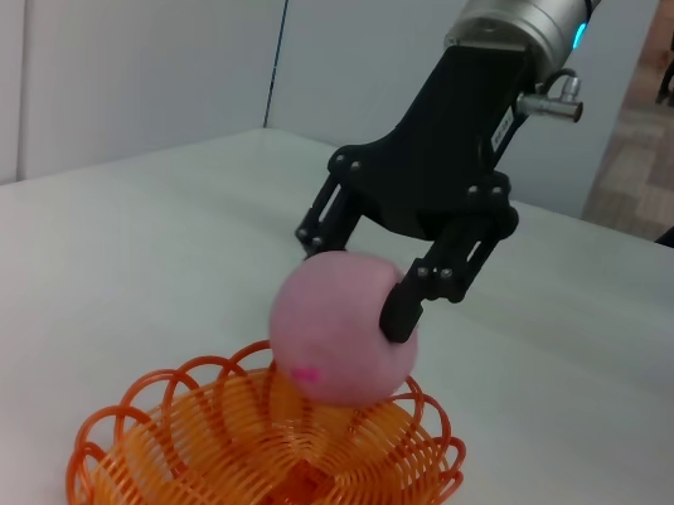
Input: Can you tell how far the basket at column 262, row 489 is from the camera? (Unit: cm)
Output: It's about 30.8 cm away.
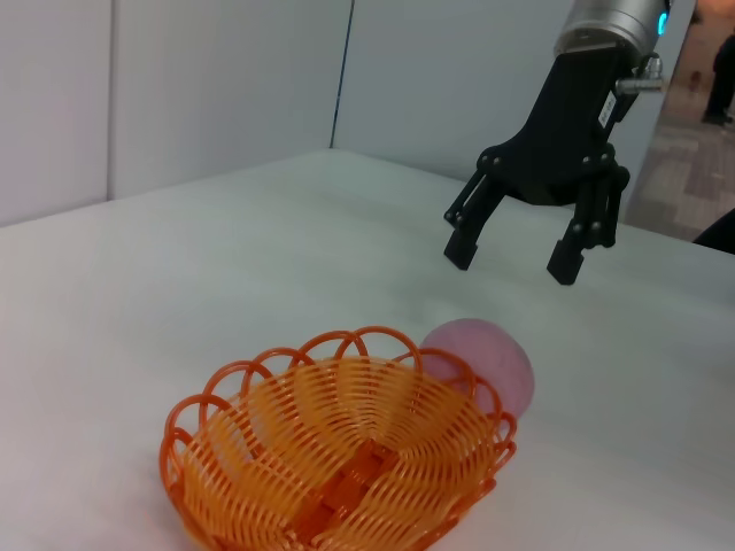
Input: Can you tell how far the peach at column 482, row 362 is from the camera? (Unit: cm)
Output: It's about 34.8 cm away.
